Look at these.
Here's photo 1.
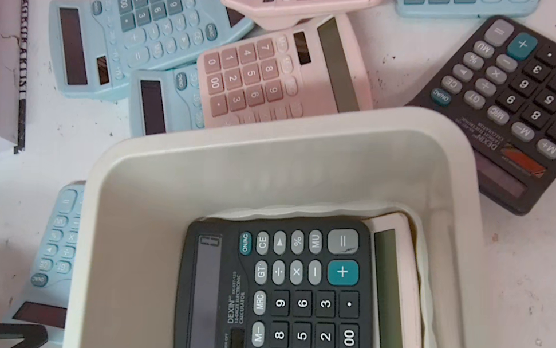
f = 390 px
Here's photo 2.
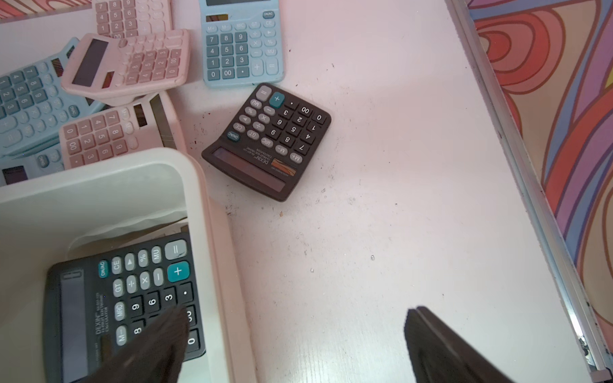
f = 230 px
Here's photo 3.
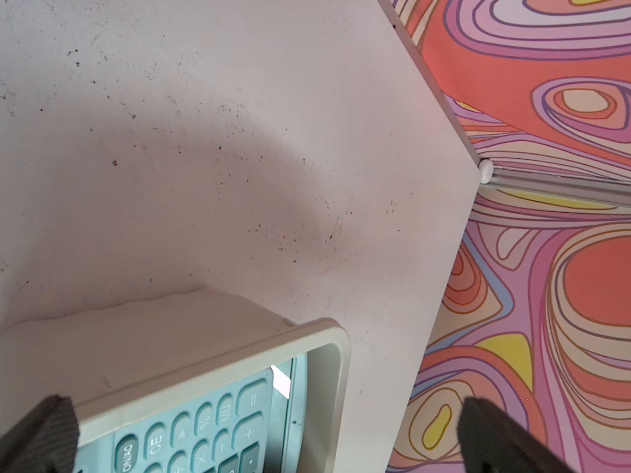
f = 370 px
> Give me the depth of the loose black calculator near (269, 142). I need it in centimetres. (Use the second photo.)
29.6 cm.
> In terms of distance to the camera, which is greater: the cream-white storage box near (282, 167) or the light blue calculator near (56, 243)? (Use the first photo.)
The light blue calculator.
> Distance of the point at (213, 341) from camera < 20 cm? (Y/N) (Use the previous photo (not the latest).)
Y.
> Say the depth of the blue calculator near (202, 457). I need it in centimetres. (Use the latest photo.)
20.8 cm.
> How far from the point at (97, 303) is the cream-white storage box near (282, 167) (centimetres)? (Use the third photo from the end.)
13.1 cm.
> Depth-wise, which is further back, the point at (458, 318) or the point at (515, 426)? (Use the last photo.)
The point at (458, 318).
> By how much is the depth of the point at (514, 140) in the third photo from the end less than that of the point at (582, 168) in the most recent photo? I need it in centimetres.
42.7 cm.
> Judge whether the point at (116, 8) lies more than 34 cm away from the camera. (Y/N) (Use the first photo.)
Y.
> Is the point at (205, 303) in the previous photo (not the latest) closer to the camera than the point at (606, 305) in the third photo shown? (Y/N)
Y.
